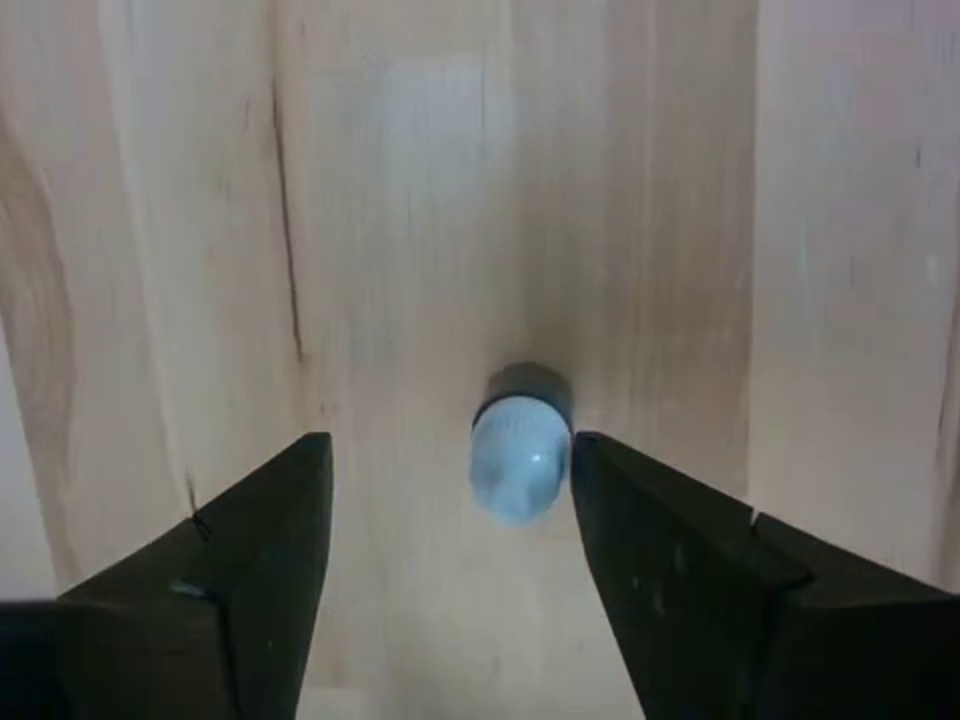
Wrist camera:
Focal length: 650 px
[INFO] range to the small bottle @ (x=523, y=459) from gripper tips (centimeters): 1.0
